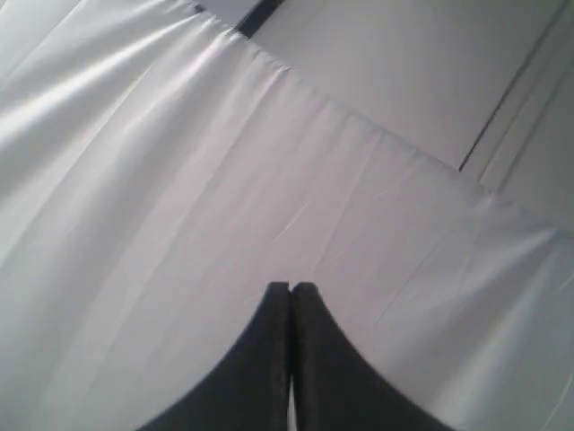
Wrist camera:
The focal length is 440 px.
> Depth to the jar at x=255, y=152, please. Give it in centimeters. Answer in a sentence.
This image doesn't seem to have a jar in it.
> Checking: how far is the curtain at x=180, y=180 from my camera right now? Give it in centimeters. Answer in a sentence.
The curtain at x=180, y=180 lies at roughly 81.1 centimeters from the camera.
